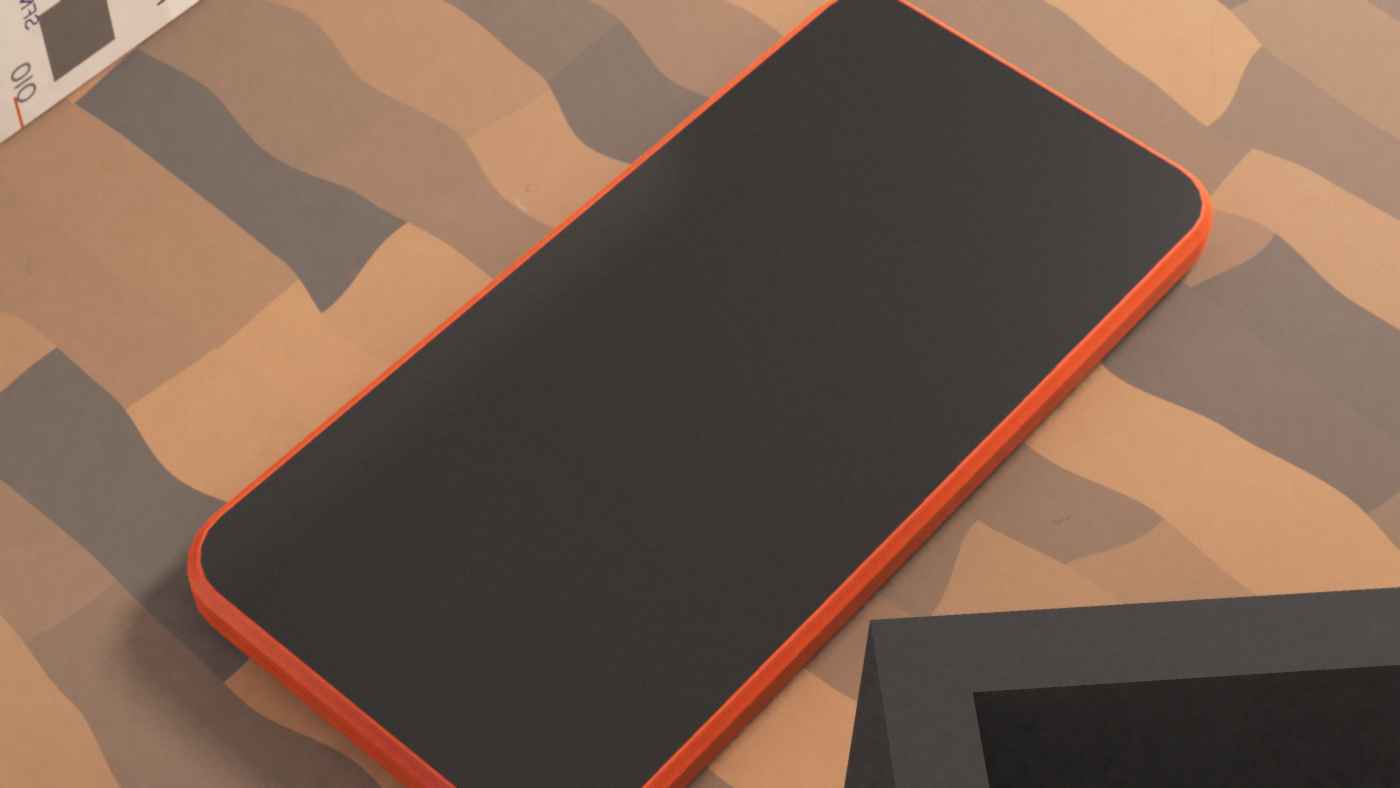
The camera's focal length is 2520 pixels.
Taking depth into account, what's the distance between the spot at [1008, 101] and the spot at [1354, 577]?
9.3 centimeters.
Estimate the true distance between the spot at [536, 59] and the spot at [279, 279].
6.0 centimeters.
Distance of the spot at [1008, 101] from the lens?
39.5 centimeters.
